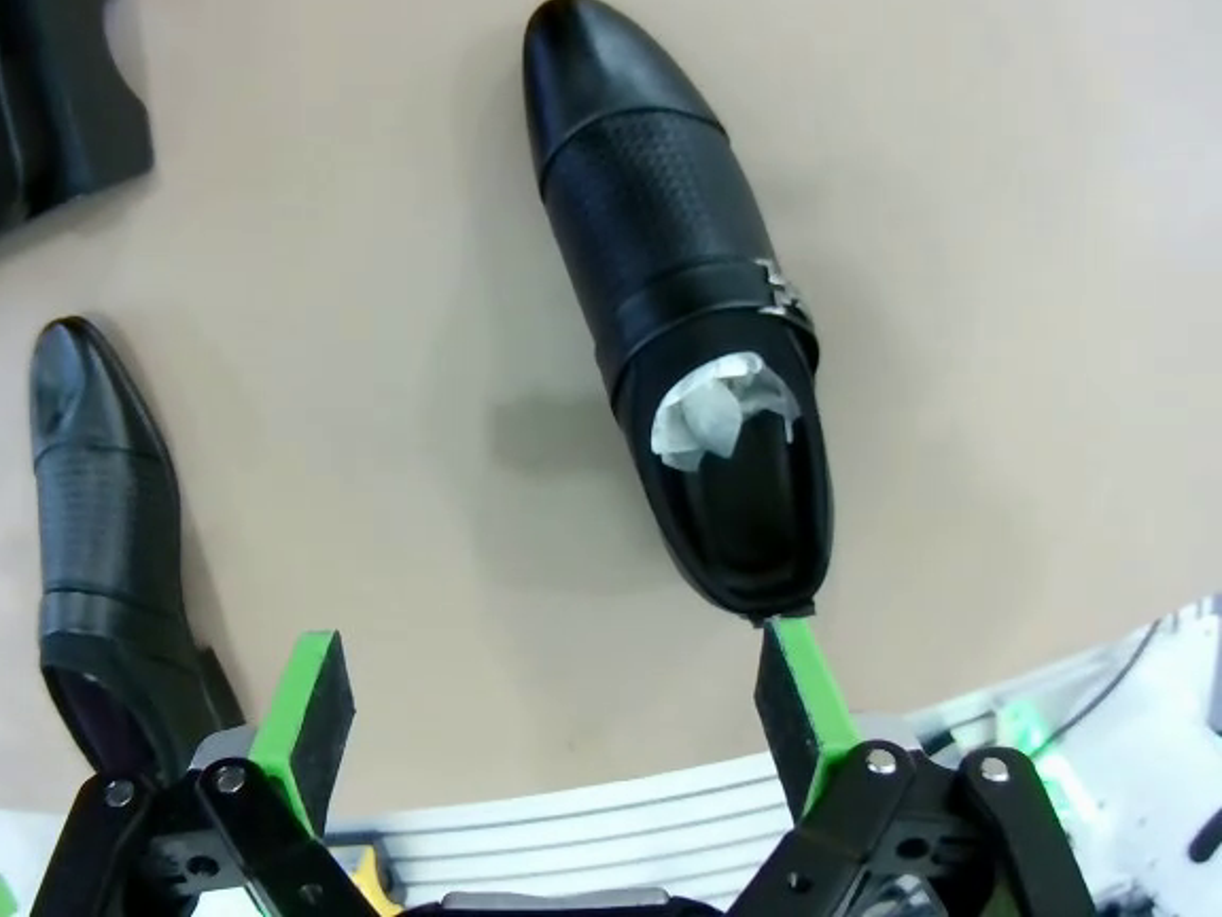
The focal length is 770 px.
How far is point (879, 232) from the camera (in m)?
0.330
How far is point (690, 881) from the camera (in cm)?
55.9
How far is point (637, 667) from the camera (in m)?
0.382
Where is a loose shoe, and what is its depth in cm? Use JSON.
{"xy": [682, 323], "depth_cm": 26.5}
